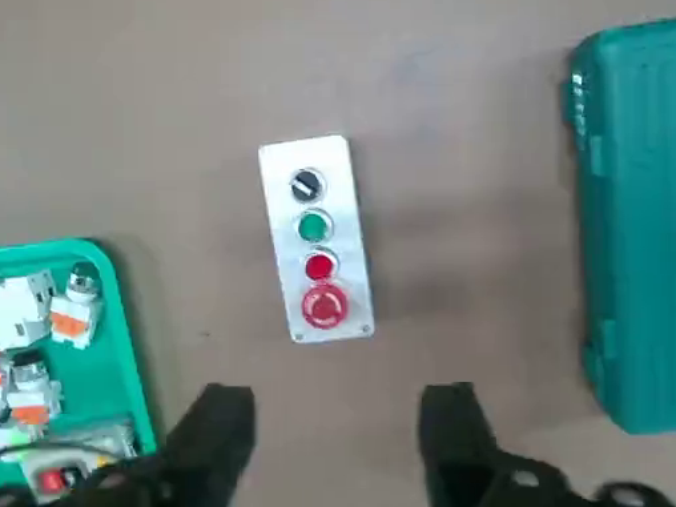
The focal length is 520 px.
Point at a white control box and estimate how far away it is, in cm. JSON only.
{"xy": [308, 176], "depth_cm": 40.3}
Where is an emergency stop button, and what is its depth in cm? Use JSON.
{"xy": [325, 300], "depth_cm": 41.7}
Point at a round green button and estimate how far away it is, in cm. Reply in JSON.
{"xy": [313, 226], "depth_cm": 41.1}
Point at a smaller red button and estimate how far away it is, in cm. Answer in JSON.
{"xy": [320, 266], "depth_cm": 41.8}
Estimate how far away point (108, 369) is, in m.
0.523
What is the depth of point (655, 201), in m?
0.404
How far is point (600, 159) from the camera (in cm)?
41.0
